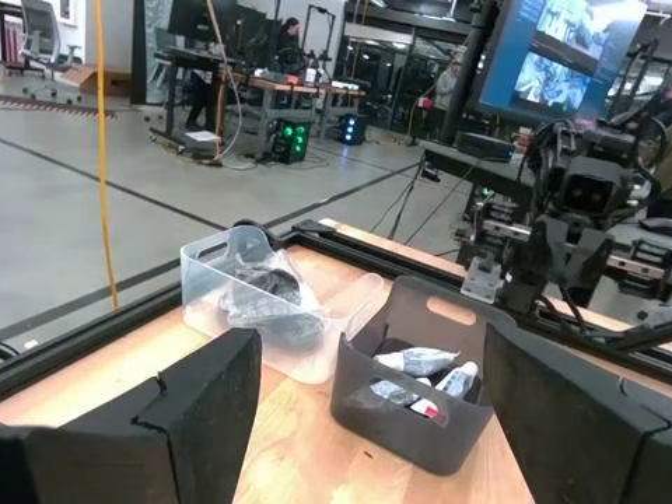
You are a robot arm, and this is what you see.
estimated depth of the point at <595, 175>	44 centimeters
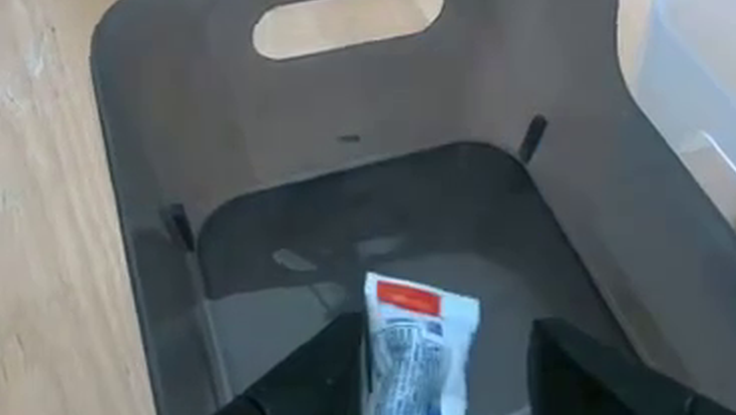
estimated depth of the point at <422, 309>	17 centimeters
